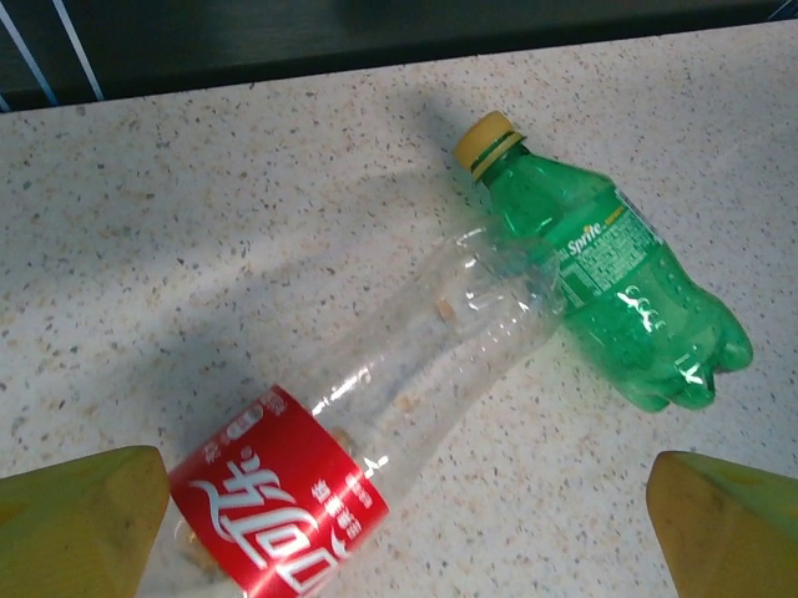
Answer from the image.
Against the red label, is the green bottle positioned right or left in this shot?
Right
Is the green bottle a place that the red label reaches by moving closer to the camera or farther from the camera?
Farther
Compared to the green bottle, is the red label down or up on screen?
Down
